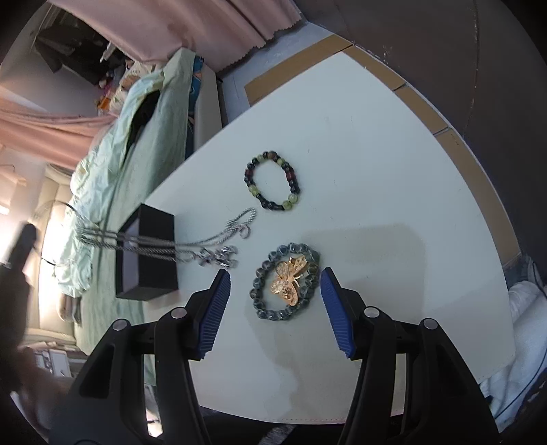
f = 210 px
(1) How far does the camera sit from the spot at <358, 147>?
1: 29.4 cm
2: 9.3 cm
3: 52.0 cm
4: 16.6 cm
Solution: 4
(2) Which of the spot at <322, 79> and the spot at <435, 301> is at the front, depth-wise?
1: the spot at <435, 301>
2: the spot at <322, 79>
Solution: 1
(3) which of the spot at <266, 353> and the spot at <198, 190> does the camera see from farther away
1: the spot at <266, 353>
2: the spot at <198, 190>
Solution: 2
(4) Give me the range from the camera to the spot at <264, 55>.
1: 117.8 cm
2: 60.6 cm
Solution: 1
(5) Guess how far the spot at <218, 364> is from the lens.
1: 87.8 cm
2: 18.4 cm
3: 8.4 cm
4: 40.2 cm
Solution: 2
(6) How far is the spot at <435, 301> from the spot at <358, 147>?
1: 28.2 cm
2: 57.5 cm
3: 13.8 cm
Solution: 3
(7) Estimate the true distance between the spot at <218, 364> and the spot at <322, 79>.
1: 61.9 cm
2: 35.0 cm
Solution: 2
